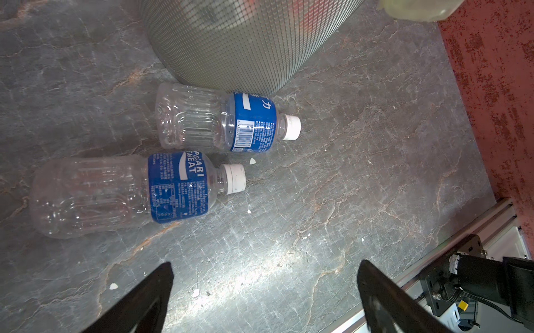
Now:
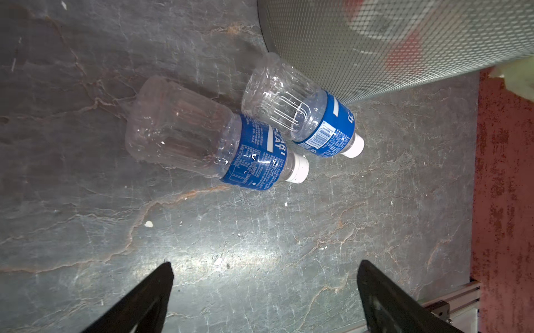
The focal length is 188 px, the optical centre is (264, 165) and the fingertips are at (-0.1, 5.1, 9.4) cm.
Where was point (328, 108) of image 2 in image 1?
[237, 106]
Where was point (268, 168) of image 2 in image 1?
[190, 195]
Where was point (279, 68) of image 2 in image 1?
[171, 96]
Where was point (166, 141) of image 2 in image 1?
[78, 214]
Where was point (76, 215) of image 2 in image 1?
[41, 306]
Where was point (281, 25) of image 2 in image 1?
[170, 48]
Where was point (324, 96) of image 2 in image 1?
[230, 97]
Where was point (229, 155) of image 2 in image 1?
[145, 200]
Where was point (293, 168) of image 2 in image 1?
[226, 180]
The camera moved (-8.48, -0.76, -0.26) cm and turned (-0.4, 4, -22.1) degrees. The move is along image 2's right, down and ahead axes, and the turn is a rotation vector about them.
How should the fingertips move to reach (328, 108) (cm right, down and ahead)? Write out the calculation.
Same point in image 1: (237, 106)
Lens distortion: small
Without the rotation = (237, 106) rotated by (0.4, -4, 22.1) degrees = (249, 96)
Disparity in x = 249 - 328 = -79 px
Pixels from centre = 249 - 264 = -15 px
Depth = (focal length * move right - pixels from centre * move ahead) / disparity = (188 * (-8.48) - (-15) * (-0.26)) / (-79) = (-1594.24 - 3.9) / (-79) = -1598.14 / (-79) = 20.2 cm
Right of the camera ~ 6.8 cm
Down from the camera ~ -5.7 cm
From the fingertips = (right, down, depth) - fingertips = (6.8, -5.7, 20.2) - (-0.1, 5.1, 9.4) = (6.9, -10.8, 10.8) cm
Between the fingers? no
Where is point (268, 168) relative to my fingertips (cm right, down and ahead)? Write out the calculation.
Same point in image 1: (190, 195)
Lens distortion: small
Without the rotation = (190, 195) rotated by (0.4, -4, 22.1) degrees = (169, 161)
Disparity in x = 169 - 268 = -99 px
Pixels from centre = 169 - 264 = -95 px
Depth = (focal length * move right - pixels from centre * move ahead) / disparity = (188 * (-8.48) - (-95) * (-0.26)) / (-99) = (-1594.24 - 24.7) / (-99) = -1618.94 / (-99) = 16.4 cm
Right of the camera = (x - centre x) * depth / focal length = (268 - 264) * 16.4 / 188 = 0.3 cm
Down from the camera = (y - centre y) * depth / focal length = (168 - 165) * 16.4 / 188 = 0.3 cm
From the fingertips = (right, down, depth) - fingertips = (0.3, 0.3, 16.4) - (-0.1, 5.1, 9.4) = (0.4, -4.8, 7.0) cm
Between the fingers? no
